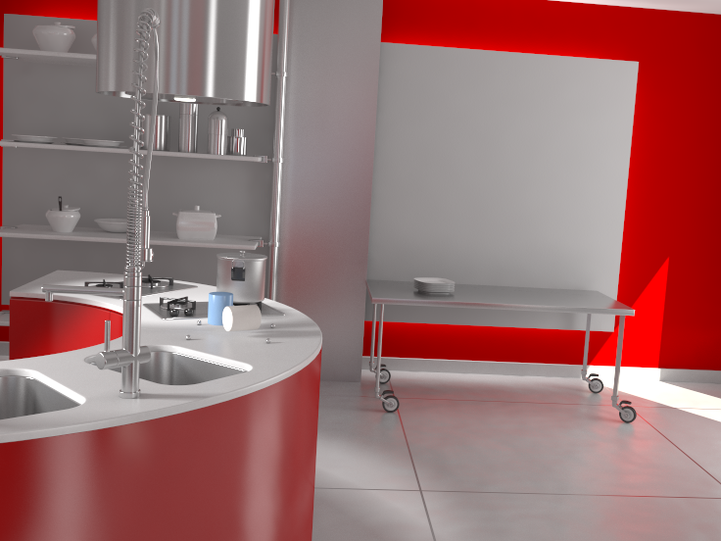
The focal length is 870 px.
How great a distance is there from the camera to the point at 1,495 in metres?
1.82

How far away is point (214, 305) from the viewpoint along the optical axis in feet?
9.42

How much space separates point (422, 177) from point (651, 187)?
1.68 metres

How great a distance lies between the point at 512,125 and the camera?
5.61 metres

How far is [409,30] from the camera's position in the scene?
5.80m

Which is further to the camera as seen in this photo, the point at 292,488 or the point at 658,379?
the point at 658,379

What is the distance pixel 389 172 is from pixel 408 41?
3.04ft

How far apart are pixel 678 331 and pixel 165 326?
14.4ft

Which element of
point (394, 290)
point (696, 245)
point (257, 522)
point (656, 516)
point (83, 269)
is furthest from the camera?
point (696, 245)

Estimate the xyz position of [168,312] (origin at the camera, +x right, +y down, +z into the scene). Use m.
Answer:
(-0.68, 0.15, 3.14)

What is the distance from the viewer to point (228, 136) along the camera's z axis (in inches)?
206

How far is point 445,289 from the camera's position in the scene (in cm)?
521

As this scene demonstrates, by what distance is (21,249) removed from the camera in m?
5.59

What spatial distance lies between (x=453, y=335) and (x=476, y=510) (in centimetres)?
243

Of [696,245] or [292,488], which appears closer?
[292,488]

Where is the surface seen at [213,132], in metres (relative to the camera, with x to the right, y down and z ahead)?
(-0.85, -0.79, 5.04)

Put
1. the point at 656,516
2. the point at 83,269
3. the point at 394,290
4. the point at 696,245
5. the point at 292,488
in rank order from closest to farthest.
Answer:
the point at 292,488 → the point at 656,516 → the point at 394,290 → the point at 83,269 → the point at 696,245

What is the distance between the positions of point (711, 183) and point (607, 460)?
2.54 metres

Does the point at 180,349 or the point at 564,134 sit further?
the point at 564,134

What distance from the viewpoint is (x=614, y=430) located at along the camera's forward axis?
4948 millimetres

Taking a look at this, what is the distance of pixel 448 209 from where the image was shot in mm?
5668

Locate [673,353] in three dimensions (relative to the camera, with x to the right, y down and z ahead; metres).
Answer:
(2.26, 0.60, 6.17)

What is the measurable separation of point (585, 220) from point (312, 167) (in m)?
1.83
